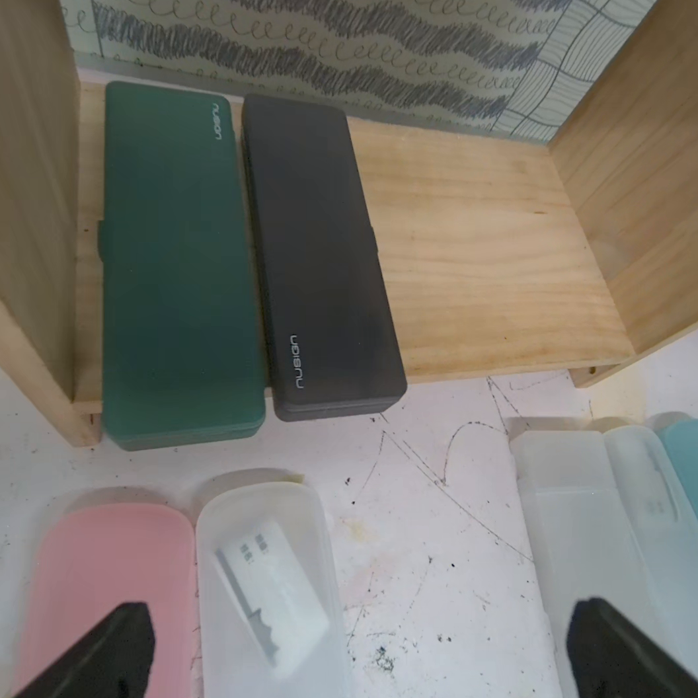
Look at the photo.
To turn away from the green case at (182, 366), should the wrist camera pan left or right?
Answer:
Right.
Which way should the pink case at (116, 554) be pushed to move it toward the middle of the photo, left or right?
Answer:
Right.
